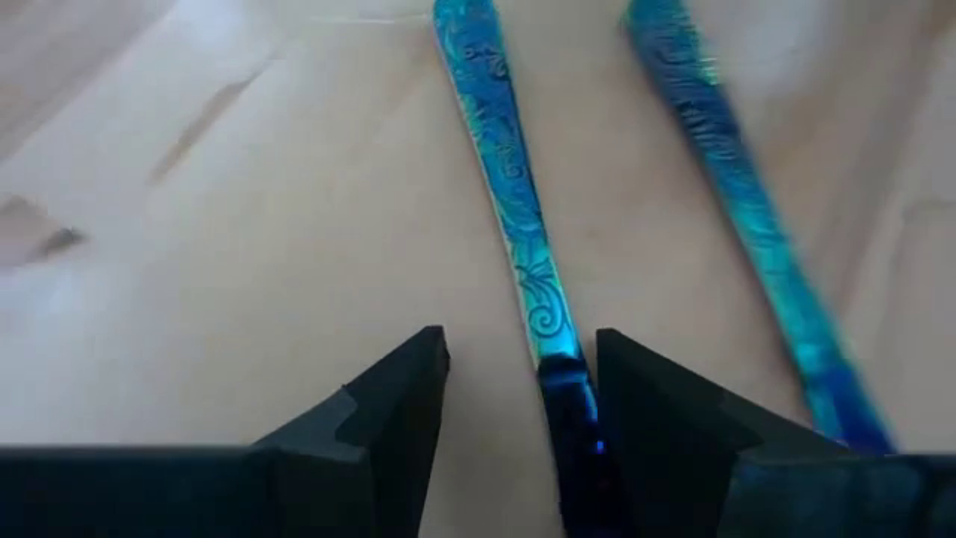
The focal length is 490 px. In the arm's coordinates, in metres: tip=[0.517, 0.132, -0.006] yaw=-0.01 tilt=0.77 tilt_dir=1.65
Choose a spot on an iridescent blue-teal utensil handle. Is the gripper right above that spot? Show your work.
Iridescent blue-teal utensil handle: pixel (514, 256)
Where the gripper would land: (521, 348)
Error right in the image ≈ -0.001 m
Error up in the image ≈ 0.019 m
Image right, in the arm's axes = (cos(yaw), sin(yaw)) = (cos(-0.01), sin(-0.01)) = (1.000, -0.010)
Image up, in the arm's axes = (-sin(yaw), cos(yaw)) = (0.010, 1.000)
Move = error right * image right + error up * image up = -0.001 * (1.000, -0.010) + 0.019 * (0.010, 1.000) = (-0.001, 0.019) m
Goal = tip + move = (0.517, 0.132) + (-0.001, 0.019) = (0.516, 0.151) m
Length of the move = sqrt((-0.001)^2 + 0.019^2) = 0.019 m
Lined up (within 0.02 m)? 0.019 < 0.02, so yes
